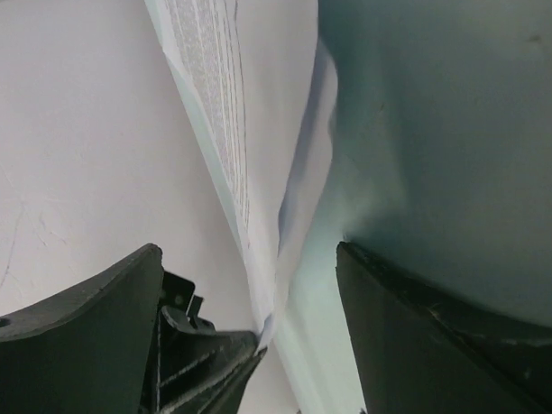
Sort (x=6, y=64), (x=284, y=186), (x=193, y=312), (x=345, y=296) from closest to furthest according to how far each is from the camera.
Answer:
1. (x=345, y=296)
2. (x=284, y=186)
3. (x=193, y=312)
4. (x=6, y=64)

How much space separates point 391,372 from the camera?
3.84 inches

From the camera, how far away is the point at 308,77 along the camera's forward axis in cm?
12.5

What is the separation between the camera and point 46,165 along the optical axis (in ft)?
1.537

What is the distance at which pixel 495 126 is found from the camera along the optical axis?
67 mm

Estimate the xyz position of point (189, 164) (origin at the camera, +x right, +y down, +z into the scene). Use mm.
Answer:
(-118, -58, 521)

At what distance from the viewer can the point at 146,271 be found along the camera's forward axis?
0.407 ft

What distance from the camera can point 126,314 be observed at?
0.104m

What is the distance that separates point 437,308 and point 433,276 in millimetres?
20

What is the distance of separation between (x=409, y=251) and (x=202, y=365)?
0.186 metres

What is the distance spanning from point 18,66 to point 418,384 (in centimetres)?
53.2

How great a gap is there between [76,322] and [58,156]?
46.9cm

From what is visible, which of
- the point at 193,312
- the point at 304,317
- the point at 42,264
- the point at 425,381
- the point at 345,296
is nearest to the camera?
the point at 425,381

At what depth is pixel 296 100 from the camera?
14.1 cm

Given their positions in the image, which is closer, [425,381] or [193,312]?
[425,381]

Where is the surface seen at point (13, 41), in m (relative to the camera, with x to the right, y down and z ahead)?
(-0.309, -0.196, 0.434)

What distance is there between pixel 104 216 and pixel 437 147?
49.4cm

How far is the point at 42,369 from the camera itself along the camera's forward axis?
6.2 cm

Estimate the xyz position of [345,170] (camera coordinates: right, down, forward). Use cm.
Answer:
(2.2, -1.2, 12.6)

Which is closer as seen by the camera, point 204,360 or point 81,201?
point 204,360

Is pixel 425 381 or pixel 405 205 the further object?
pixel 405 205

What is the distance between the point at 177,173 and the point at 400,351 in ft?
1.521

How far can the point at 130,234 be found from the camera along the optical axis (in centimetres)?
51.5
